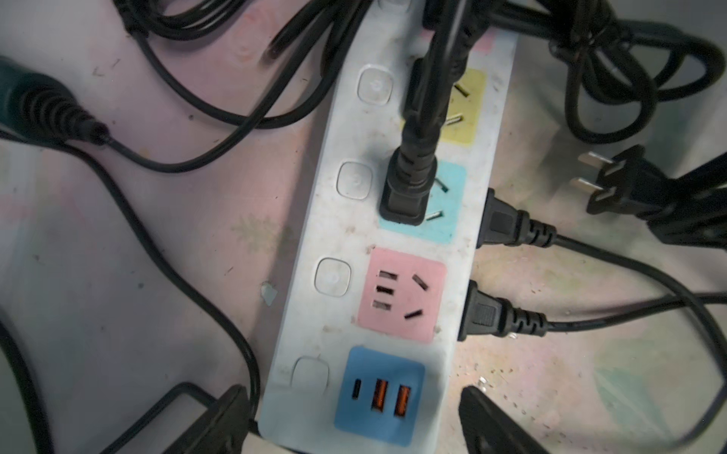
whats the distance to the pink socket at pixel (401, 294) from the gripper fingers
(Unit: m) 0.038
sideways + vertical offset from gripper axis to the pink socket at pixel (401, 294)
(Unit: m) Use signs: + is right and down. (0.020, -0.021)
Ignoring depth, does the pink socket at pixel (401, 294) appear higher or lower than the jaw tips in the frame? higher
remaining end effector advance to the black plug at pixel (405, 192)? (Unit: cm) 2.8
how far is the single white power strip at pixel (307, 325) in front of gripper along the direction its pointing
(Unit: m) 0.020
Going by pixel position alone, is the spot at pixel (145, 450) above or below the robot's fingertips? below
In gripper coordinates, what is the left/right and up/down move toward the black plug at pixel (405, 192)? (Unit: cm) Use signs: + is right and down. (1.8, -6.2)
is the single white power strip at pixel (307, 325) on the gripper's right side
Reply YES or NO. NO
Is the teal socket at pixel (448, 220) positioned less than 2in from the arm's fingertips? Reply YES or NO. NO
